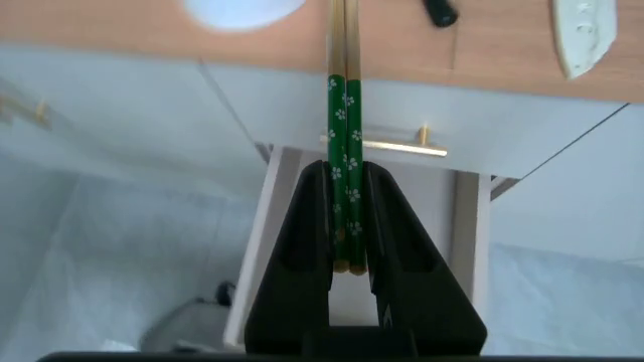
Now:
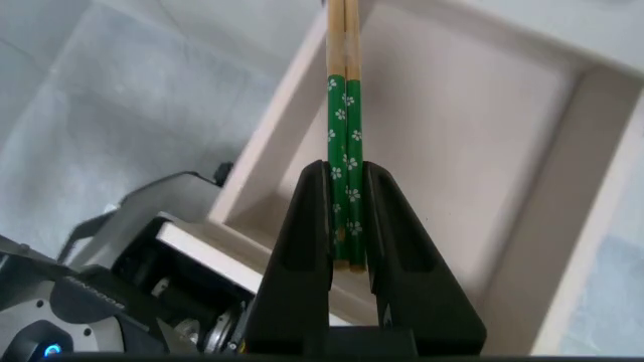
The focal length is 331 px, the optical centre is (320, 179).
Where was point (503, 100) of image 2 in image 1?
[415, 182]
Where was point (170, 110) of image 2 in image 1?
[164, 245]
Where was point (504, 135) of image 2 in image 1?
[424, 208]
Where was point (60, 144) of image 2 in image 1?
[71, 304]
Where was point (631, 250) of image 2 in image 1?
[571, 253]
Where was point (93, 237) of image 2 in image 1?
out of view
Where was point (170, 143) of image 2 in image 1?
[170, 274]
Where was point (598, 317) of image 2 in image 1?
[570, 318]
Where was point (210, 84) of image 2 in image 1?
[194, 214]
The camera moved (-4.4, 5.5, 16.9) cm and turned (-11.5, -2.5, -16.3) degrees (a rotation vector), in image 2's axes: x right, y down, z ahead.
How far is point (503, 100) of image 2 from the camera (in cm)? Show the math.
Same point in image 1: (415, 182)
Lens distortion: small
With the camera's turn undone = (415, 182) rotated by (11.5, 2.5, 16.3) degrees = (436, 145)
Shift in x = 436 − 503 = -67 px
Pixels from centre = 436 − 320 = 116 px
Depth = (focal length × move right − pixels from centre × move ahead) / shift = (331 × (-4.4) − 116 × 16.9) / (-67) = (-1456.4 − 1960.4) / (-67) = -3416.8 / (-67) = 51.0 cm
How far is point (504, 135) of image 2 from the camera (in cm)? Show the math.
Same point in image 1: (424, 208)
Lens distortion: small
With the camera's turn undone = (424, 208) rotated by (11.5, 2.5, 16.3) degrees = (436, 173)
Shift in x = 436 − 504 = -68 px
Pixels from centre = 436 − 320 = 116 px
Depth = (focal length × move right − pixels from centre × move ahead) / shift = (331 × (-4.4) − 116 × 16.9) / (-68) = (-1456.4 − 1960.4) / (-68) = -3416.8 / (-68) = 50.2 cm
